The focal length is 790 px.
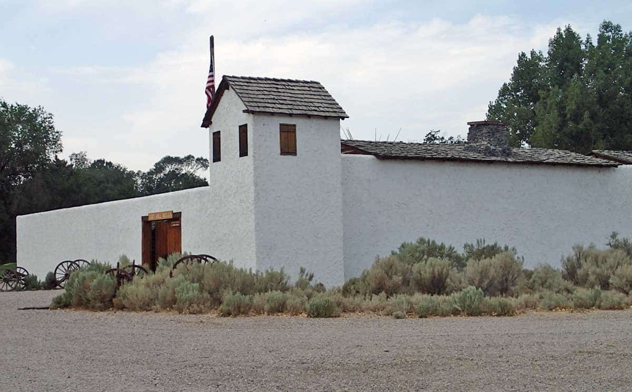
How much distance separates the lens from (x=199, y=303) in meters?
15.3

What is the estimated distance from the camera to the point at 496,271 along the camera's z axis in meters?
17.0

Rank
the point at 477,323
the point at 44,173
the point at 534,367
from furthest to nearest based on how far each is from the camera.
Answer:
the point at 44,173
the point at 477,323
the point at 534,367

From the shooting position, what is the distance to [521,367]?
8.29 metres

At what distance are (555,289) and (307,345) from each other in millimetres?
8700

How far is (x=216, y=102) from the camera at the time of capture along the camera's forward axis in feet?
65.0

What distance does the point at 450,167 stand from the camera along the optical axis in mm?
21266

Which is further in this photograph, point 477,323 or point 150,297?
point 150,297

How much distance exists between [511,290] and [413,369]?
921 centimetres

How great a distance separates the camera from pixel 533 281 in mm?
17688

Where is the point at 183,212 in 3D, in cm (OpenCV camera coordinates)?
(-359, 44, 2131)

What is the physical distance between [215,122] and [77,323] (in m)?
7.50

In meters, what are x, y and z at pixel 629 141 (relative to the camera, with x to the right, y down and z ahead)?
(18.50, -3.20, 46.62)

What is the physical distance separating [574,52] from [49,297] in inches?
1645

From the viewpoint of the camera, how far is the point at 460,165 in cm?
2145

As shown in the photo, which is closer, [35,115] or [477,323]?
[477,323]

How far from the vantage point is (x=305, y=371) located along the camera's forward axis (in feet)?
27.1

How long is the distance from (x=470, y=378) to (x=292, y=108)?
1193 cm

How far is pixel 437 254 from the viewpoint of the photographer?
19.4 m

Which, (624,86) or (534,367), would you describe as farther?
(624,86)

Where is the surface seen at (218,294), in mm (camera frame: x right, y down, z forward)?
(-1953, 1958, 15797)

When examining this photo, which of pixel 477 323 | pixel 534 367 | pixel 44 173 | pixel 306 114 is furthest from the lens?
pixel 44 173

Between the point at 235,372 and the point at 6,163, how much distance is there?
40593mm
